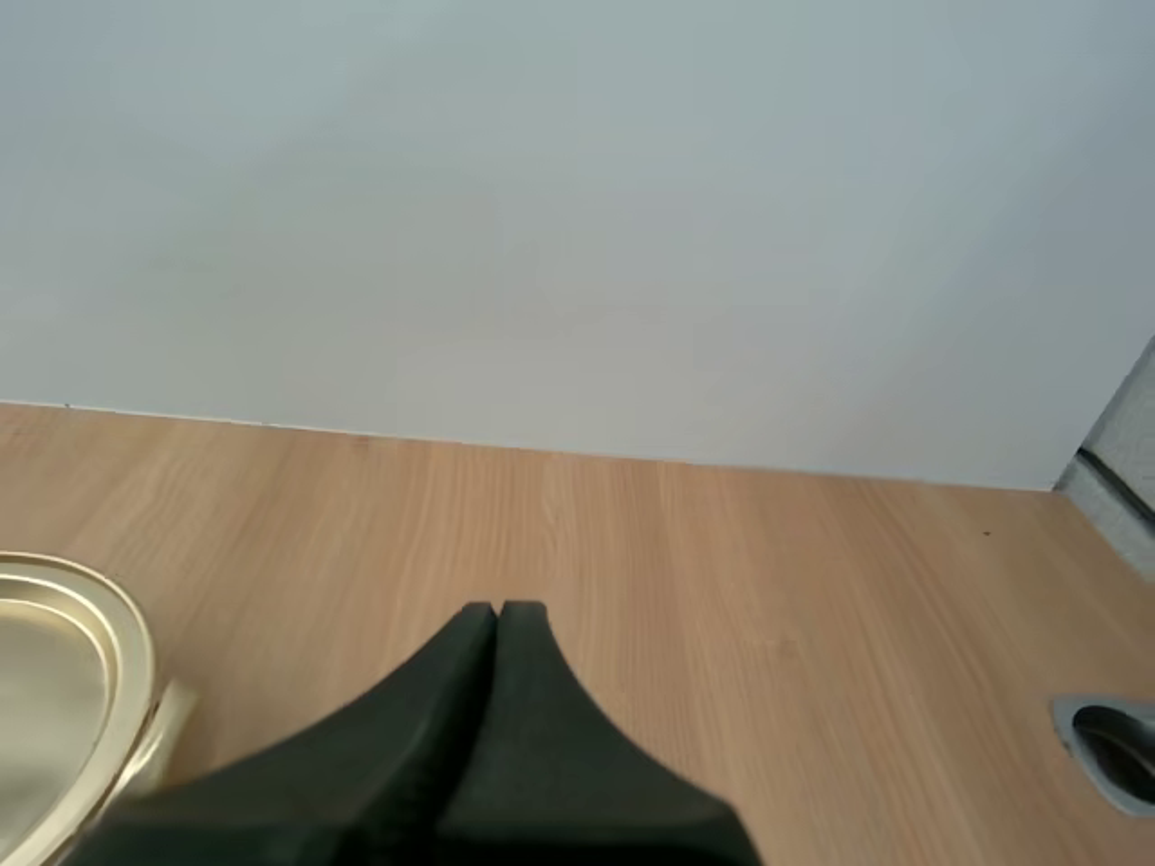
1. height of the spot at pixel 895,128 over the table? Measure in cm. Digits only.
24.7
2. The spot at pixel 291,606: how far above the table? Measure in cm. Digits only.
0.0
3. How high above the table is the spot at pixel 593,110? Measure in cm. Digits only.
23.7
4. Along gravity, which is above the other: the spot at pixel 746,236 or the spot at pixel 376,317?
spot at pixel 746,236
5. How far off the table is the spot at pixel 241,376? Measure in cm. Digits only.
4.2
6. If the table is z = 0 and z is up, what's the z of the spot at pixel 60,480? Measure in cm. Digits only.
0.0
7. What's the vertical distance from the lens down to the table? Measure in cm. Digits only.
31.5
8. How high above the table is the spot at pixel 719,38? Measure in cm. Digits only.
28.0
